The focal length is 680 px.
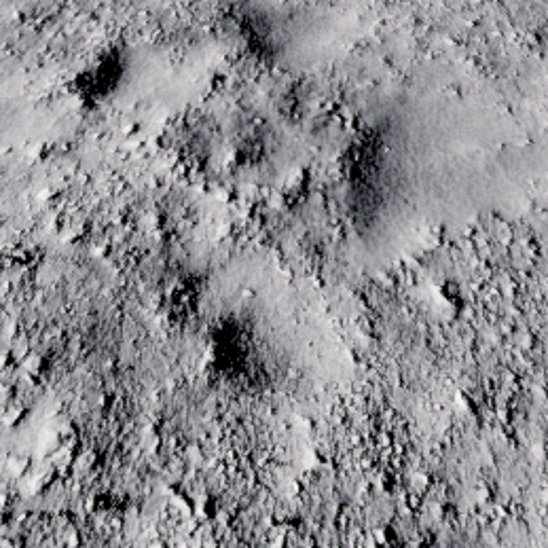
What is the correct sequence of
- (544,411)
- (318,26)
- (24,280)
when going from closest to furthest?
(544,411), (24,280), (318,26)

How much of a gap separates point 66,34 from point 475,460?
12.8ft

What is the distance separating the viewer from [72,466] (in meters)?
3.06

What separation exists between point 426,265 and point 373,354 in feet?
2.02

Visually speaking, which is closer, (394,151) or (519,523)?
(519,523)

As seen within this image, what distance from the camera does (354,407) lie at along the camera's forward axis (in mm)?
3150

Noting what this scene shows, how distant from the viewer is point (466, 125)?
4269 mm

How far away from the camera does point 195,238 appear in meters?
3.73

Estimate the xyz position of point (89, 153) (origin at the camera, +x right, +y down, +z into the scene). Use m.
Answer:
(-1.07, -0.75, 4.12)

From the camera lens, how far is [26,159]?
4096 mm

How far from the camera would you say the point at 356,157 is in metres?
4.08

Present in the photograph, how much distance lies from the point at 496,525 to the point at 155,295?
187 cm

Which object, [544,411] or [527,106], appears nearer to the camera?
[544,411]

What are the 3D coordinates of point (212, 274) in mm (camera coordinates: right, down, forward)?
(-296, -28, 3592)

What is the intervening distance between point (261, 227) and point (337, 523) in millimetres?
1556

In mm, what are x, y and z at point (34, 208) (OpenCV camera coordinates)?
(-1279, -393, 3876)

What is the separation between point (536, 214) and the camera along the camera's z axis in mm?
3801

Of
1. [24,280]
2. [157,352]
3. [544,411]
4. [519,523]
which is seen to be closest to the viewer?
[519,523]

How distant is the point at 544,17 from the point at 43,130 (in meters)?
3.89

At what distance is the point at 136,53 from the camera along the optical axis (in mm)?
4704

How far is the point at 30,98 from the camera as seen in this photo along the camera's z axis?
14.5ft

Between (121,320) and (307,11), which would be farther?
(307,11)

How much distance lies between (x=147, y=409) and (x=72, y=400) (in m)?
0.32
